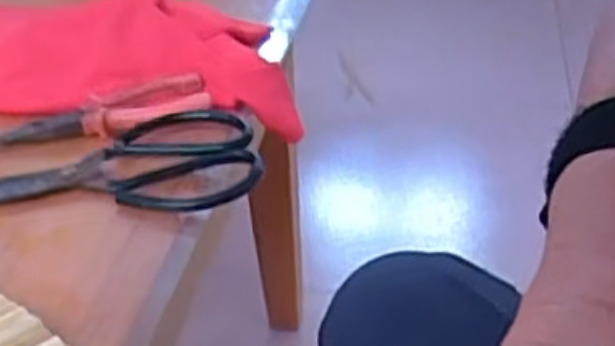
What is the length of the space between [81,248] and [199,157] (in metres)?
0.10

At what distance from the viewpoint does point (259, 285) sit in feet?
3.50

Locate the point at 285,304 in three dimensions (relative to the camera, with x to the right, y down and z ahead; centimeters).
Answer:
(-2.6, 15.5, 109.1)

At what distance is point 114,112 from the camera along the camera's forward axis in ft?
2.01

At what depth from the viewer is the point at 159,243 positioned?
0.51 m

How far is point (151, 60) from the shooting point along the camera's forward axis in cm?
65.6

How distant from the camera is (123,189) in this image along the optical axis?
547 millimetres

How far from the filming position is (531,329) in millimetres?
240

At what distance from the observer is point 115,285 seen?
481mm

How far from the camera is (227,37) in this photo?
69.2 centimetres

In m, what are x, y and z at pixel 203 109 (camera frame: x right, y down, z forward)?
(-0.070, -0.043, 0.612)

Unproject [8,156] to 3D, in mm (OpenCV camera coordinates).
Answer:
(-194, -11, 591)

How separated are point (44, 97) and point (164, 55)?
0.294 feet

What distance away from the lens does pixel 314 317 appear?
3.629ft
